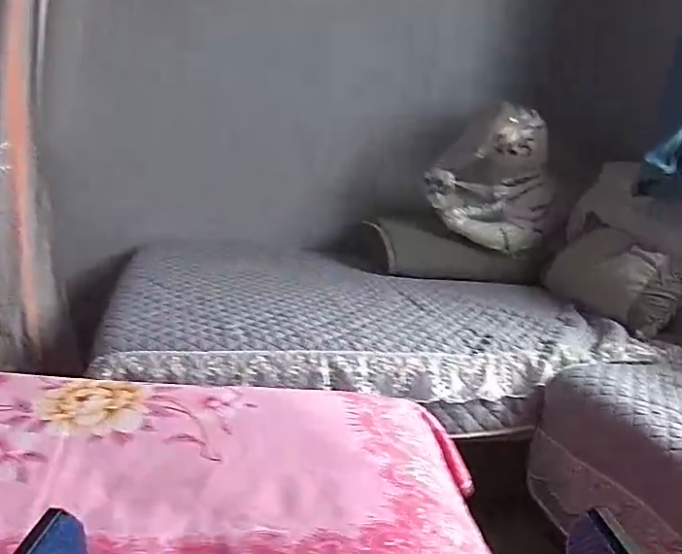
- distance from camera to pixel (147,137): 1.85 meters
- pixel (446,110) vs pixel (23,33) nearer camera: pixel (23,33)
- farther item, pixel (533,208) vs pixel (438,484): pixel (533,208)
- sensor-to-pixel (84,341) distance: 1.69 meters
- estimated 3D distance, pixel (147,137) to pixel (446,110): 1.06 meters
